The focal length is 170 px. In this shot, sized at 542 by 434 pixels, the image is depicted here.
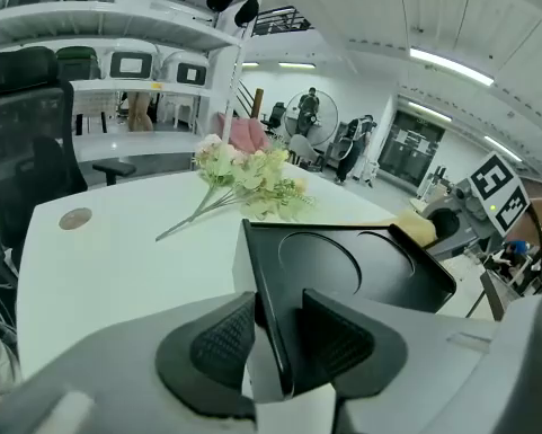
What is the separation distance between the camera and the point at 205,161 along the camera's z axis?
16.66 inches

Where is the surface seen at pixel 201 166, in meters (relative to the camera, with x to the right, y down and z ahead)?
(-0.188, -0.135, 0.427)

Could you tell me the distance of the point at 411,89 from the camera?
2.916 meters

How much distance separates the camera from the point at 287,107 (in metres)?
4.174

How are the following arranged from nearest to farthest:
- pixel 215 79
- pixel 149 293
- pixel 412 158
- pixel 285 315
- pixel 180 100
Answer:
pixel 285 315
pixel 149 293
pixel 215 79
pixel 180 100
pixel 412 158

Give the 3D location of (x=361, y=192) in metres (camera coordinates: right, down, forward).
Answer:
(1.939, -0.524, 3.381)

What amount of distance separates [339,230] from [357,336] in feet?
0.392

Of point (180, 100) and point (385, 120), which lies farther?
point (385, 120)

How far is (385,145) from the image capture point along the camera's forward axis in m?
4.486

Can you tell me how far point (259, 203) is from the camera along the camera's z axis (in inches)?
13.36

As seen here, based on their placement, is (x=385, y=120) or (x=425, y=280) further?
(x=385, y=120)

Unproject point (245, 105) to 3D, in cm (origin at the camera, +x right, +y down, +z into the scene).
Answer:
(-74.5, -316.3, 425.9)

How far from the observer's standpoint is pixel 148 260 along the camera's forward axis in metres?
0.185

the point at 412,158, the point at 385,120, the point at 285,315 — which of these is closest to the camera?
the point at 285,315

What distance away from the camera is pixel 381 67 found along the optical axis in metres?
2.565

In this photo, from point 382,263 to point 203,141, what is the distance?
463 mm

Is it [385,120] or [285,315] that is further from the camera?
[385,120]

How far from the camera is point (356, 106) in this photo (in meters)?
3.385

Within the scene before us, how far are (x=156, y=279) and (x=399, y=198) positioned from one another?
16.283 ft

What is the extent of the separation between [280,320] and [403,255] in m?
0.150

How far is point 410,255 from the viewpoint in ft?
0.509

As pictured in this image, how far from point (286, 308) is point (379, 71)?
5.080 m

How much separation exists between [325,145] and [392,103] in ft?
7.161
